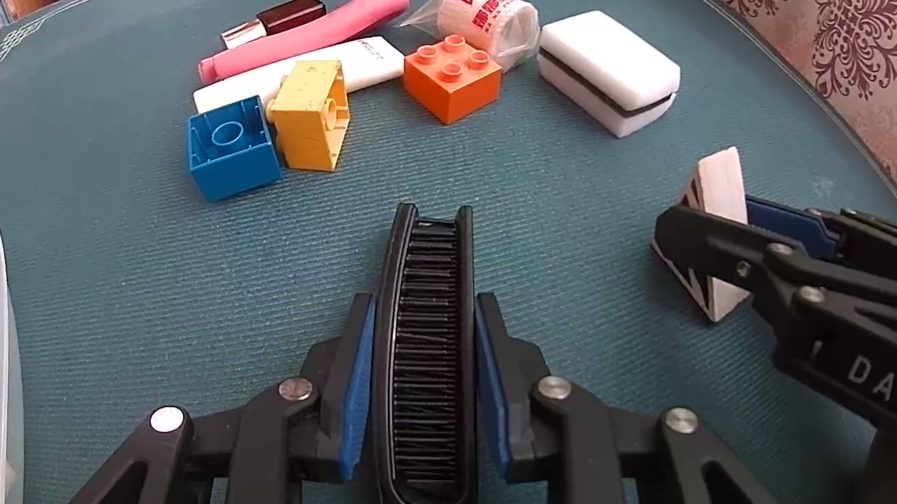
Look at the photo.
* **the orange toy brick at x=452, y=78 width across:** 3.7 cm
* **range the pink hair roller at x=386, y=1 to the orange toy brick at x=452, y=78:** 6.8 cm
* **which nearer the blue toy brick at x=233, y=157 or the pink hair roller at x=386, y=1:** The blue toy brick
